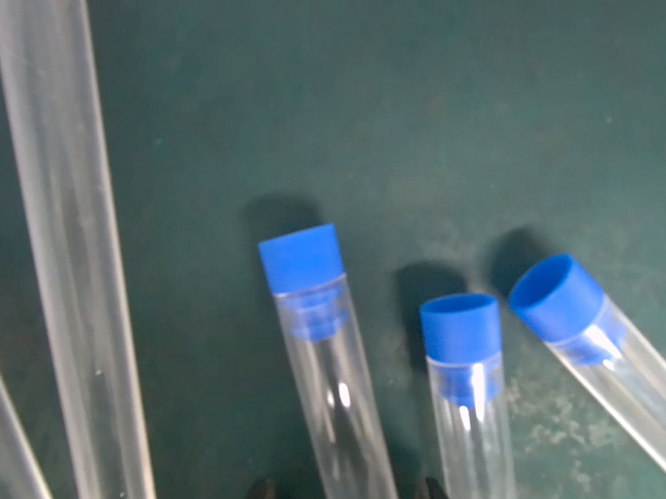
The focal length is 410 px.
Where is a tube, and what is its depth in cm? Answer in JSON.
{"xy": [337, 408], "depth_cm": 8.7}
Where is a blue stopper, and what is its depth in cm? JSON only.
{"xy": [301, 260], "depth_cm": 7.9}
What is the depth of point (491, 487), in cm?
9.3
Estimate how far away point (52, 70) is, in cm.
7.9
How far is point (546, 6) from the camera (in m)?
0.081
